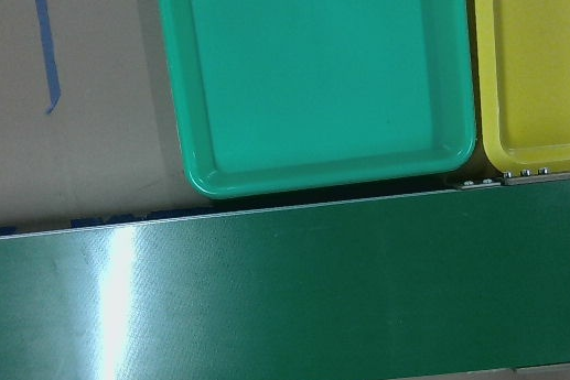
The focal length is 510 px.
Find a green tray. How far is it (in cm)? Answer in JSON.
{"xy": [319, 75], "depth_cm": 45.4}
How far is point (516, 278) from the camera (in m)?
0.410
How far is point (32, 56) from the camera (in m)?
0.456
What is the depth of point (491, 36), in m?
0.427
